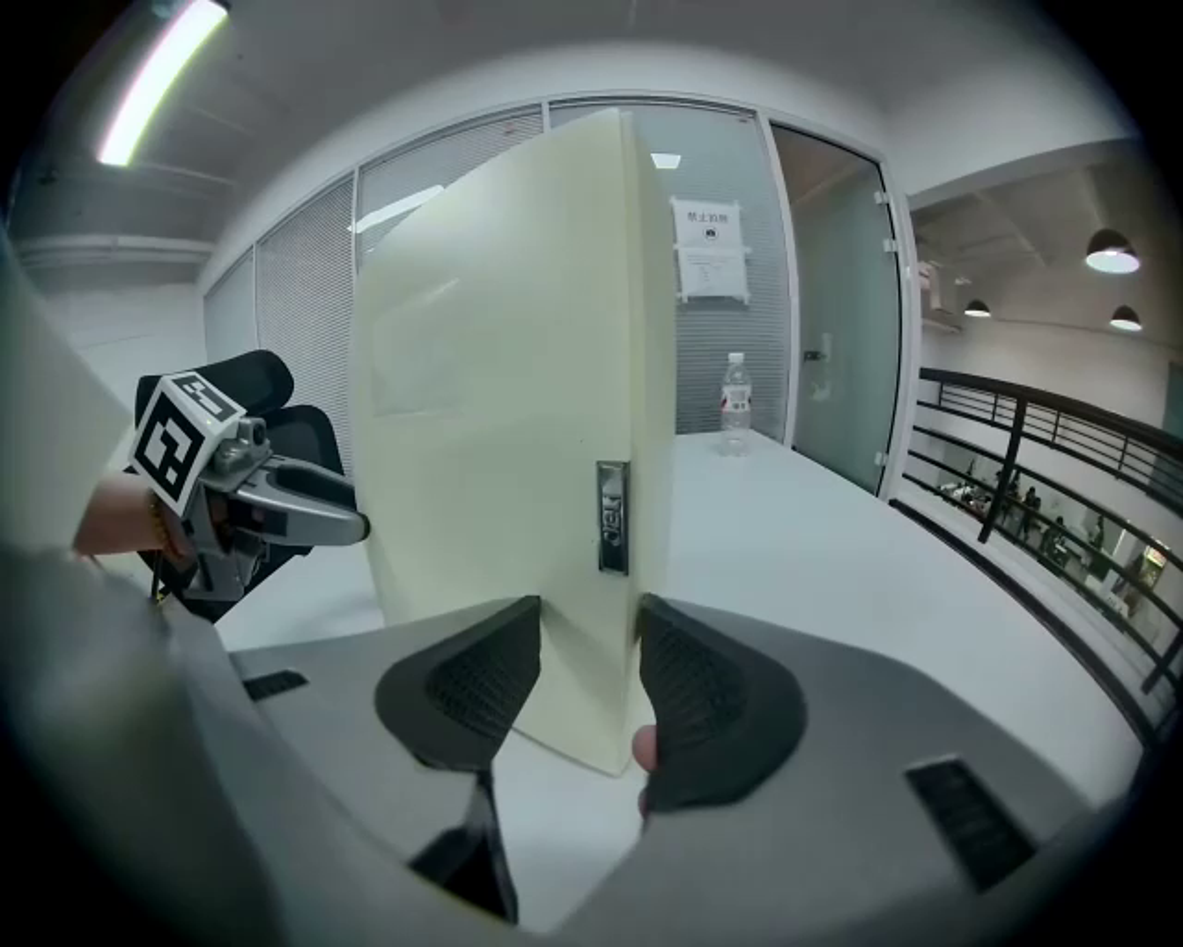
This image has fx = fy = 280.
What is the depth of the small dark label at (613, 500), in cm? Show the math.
Real size ≈ 4.2 cm
Edge pixels: (613, 461), (613, 572)
Apparent size = 572 − 461 = 111 px
Depth = focal length × real size / apparent size = 280 × 4.2 / 111 = 10.6 cm
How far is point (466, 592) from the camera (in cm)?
13.2
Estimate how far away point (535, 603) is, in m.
0.109
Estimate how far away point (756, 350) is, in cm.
117.3
